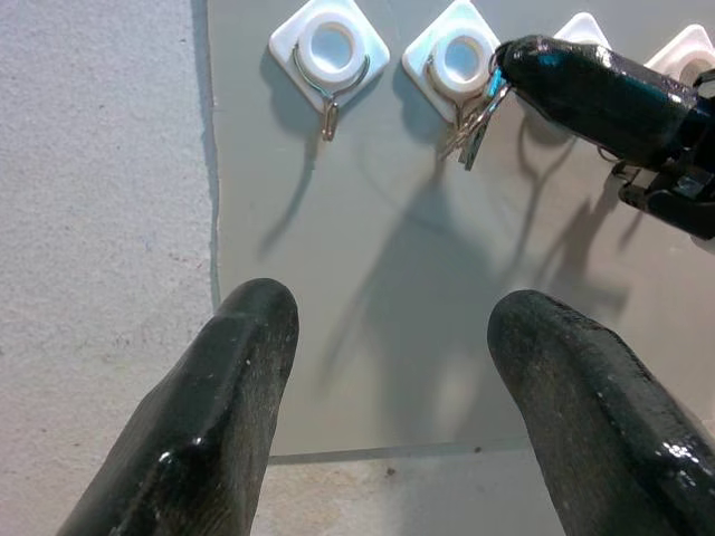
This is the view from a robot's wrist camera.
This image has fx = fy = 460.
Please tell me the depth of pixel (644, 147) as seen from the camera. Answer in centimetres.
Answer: Pixel (644, 147) sits about 17.9 cm away.
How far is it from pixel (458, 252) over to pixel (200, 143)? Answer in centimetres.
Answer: That's roughly 13.9 cm.
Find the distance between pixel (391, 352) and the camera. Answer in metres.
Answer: 0.249 m, roughly.
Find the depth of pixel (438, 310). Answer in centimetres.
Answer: I'd say 24.7 cm.
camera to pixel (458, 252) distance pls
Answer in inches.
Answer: The camera is 9.5 in from pixel (458, 252).
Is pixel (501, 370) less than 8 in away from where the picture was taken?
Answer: Yes.
